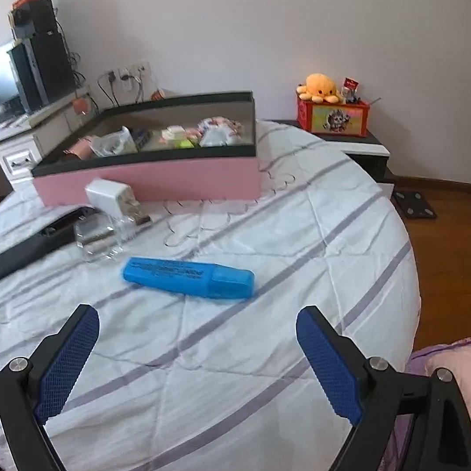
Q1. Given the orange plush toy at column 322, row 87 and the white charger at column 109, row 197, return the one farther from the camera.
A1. orange plush toy

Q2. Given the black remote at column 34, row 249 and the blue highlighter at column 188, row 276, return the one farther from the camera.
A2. black remote

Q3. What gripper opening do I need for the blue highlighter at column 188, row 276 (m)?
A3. 0.025

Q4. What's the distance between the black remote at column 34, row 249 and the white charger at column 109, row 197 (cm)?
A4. 9.8

